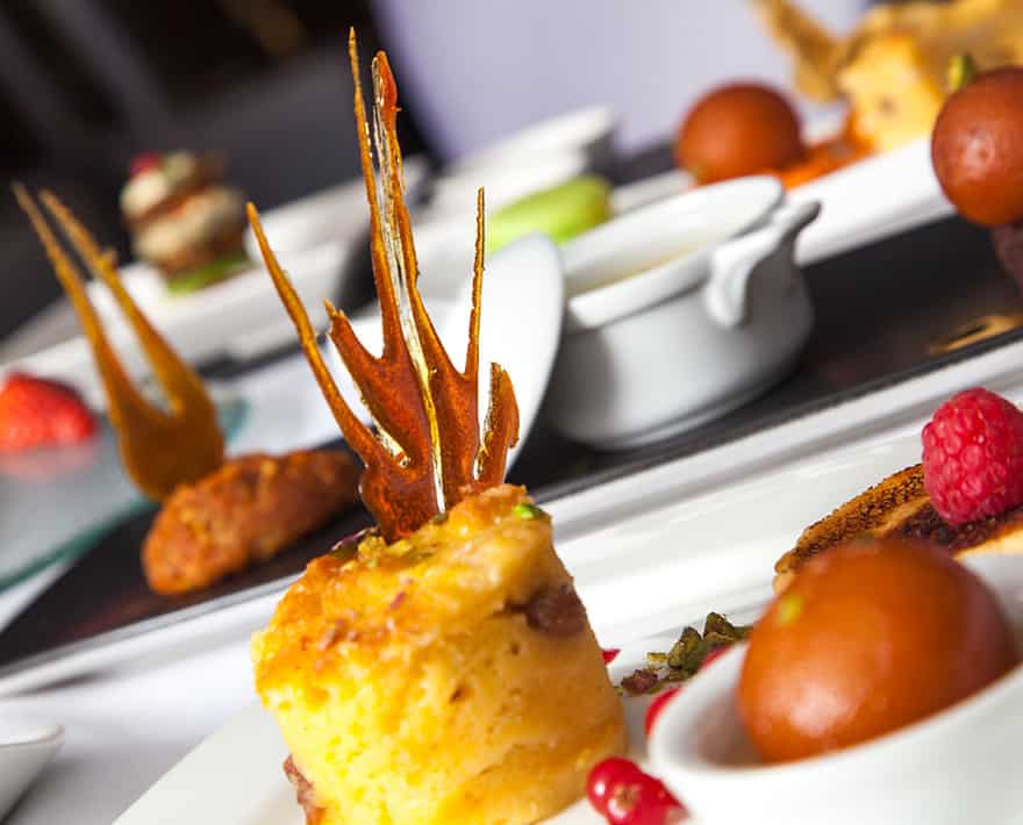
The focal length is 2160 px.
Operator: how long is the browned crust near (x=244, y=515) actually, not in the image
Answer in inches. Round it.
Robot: about 2 inches
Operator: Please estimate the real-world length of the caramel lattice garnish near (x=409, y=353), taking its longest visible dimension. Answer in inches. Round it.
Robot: about 3 inches
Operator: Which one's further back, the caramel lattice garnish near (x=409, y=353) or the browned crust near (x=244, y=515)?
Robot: the browned crust
